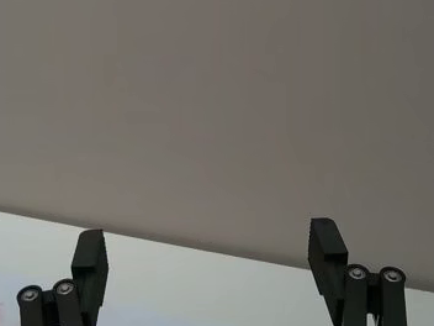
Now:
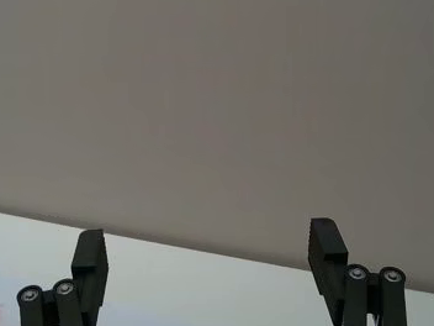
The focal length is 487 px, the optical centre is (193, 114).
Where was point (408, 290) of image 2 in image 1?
[409, 290]
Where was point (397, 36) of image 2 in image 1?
[398, 35]
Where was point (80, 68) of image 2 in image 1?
[81, 67]
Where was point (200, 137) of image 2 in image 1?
[200, 136]
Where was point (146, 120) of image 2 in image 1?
[146, 119]
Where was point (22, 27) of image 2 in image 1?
[23, 26]
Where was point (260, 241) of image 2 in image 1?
[261, 240]
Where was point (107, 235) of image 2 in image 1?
[108, 234]
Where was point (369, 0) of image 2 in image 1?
[370, 0]
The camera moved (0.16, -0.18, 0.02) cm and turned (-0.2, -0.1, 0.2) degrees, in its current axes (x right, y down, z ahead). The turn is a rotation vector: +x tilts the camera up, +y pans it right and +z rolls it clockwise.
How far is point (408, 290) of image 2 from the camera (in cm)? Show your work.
In image 1: (409, 290)
Lens distortion: small
Without the rotation = (409, 290) rotated by (0.2, 0.1, -0.2) degrees = (410, 287)
Shift in y = 287 − 290 = -3 px, too small to triangulate
Estimated depth ≈ 39.9 cm
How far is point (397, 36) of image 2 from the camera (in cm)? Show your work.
In image 1: (398, 35)
Lens distortion: small
Without the rotation = (398, 35) rotated by (0.2, 0.1, -0.2) degrees = (399, 32)
Shift in y = 32 − 36 = -4 px, too small to triangulate
Estimated depth ≈ 33.5 cm
